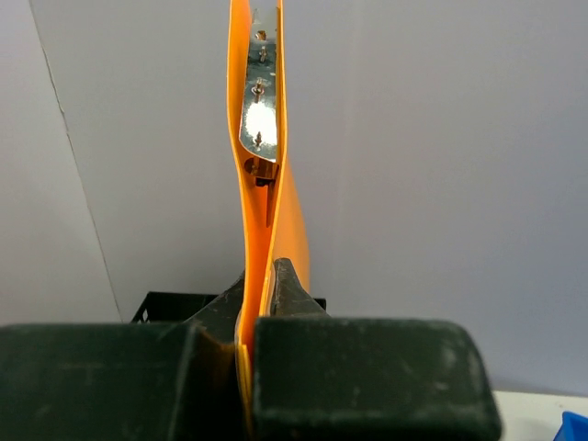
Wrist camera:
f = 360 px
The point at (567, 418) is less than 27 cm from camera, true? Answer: no
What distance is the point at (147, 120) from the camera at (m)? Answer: 0.476 m
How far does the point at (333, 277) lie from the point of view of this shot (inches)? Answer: 22.9 in
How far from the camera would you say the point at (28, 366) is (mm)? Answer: 32 mm
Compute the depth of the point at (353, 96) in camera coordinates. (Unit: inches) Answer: 17.6 in
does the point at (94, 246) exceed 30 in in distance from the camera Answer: no
